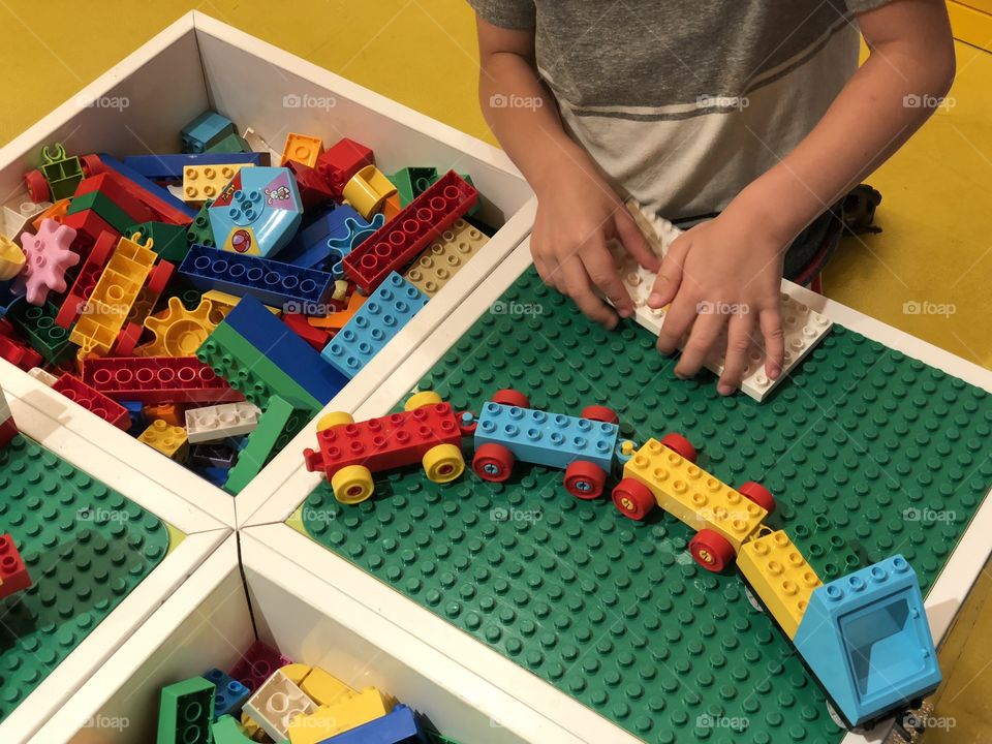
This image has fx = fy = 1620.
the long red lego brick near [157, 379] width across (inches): 1
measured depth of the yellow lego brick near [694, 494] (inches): 33
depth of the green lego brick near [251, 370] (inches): 38
